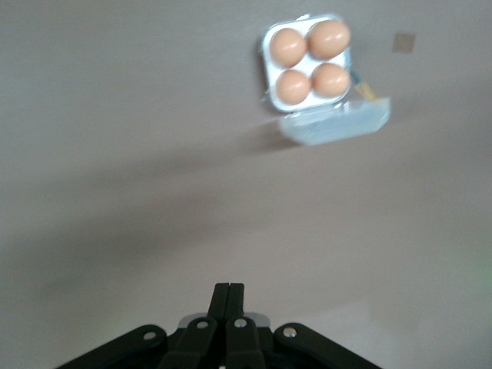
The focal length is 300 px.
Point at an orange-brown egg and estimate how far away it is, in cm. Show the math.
Position in the image: (287, 44)
Edge pixels: (274, 34), (300, 60)
Span in the image = sqrt((300 - 274)^2 + (60 - 34)^2) = 37 px
True span: about 4.0 cm
Distance = focal length * true span / span in the image = 300 * 4.0 / 37 = 32.4 cm
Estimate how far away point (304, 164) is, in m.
0.429
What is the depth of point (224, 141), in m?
0.403
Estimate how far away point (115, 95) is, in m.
0.366
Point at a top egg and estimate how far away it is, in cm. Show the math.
Position in the image: (328, 38)
Edge pixels: (308, 39), (349, 39)
Span in the image = 349 - 308 = 41 px
True span: about 4.5 cm
Distance = focal length * true span / span in the image = 300 * 4.5 / 41 = 32.9 cm
